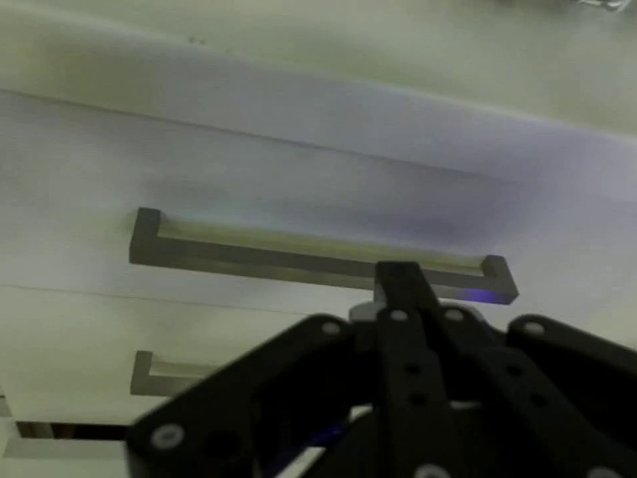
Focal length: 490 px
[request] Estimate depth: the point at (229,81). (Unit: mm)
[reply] 204
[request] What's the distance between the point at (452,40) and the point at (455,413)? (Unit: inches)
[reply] 9.0
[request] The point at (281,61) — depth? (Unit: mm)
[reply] 202
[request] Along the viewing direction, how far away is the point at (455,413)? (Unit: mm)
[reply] 93
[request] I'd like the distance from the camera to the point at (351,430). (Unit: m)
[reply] 0.090
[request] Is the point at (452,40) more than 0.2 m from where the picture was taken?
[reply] Yes.
